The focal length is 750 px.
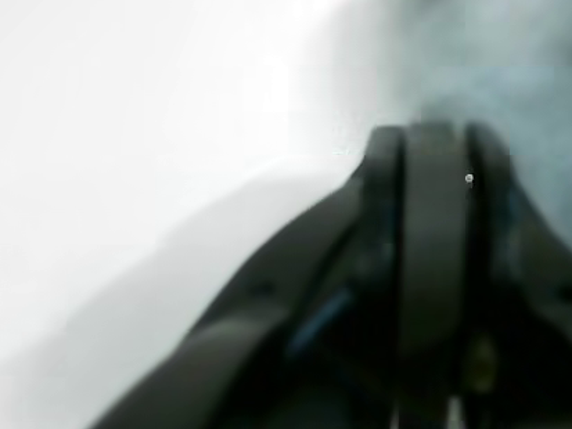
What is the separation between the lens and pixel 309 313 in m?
0.084

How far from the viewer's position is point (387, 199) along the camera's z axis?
0.318 ft

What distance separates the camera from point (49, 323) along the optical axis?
0.163m

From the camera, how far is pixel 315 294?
0.086m

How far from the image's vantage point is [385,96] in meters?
0.167

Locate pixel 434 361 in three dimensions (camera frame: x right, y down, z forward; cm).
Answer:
(1.9, 1.9, 9.4)

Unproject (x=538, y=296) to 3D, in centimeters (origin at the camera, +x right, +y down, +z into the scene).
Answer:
(2.8, 0.9, 8.1)

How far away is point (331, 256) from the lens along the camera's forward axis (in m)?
0.091

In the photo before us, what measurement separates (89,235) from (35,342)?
24 millimetres

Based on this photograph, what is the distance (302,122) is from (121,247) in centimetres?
4.6

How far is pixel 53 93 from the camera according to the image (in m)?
0.161

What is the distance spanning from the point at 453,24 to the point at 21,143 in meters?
0.094

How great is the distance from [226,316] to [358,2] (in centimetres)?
10.2

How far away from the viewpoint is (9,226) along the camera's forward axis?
6.37 inches

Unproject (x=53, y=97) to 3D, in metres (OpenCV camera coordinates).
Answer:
(-0.044, -0.023, 0.161)

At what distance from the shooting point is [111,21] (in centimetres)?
16.1
